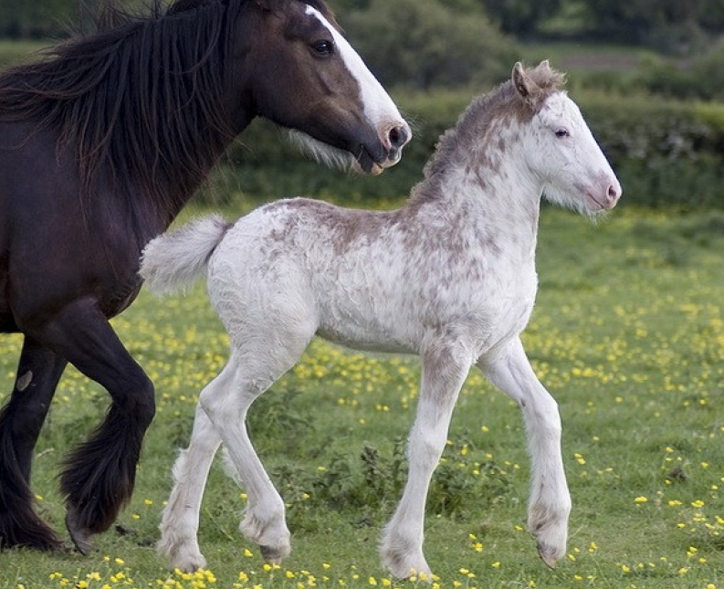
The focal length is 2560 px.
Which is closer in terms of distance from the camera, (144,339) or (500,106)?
(500,106)

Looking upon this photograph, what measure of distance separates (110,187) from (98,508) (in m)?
1.41

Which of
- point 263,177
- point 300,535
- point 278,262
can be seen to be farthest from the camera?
point 263,177

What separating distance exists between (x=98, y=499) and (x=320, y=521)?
2.14 m

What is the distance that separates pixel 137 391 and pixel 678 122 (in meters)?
41.0

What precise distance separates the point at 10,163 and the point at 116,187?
1.56 feet

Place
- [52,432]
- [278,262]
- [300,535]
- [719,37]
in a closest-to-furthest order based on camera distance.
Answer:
[278,262] → [300,535] → [52,432] → [719,37]

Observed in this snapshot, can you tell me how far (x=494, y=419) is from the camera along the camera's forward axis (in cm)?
1761

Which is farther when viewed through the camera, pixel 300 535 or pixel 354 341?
pixel 300 535

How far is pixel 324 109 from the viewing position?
11.2 m

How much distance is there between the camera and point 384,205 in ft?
152

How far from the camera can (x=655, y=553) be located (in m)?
12.3

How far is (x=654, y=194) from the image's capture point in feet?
156

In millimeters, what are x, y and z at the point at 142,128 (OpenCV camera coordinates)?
(-983, -746, 11495)

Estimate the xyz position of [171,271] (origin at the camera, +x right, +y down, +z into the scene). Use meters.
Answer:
(-0.80, -0.10, 10.76)

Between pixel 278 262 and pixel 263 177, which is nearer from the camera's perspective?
pixel 278 262

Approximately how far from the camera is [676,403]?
18.7m

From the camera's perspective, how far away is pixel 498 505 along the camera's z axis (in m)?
13.7

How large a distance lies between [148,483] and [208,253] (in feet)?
13.5

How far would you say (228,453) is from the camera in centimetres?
1073

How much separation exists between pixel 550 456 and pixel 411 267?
1.05 meters

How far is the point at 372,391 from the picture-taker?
19514 millimetres

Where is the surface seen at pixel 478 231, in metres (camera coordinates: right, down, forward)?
(0.48, -0.26, 10.57)
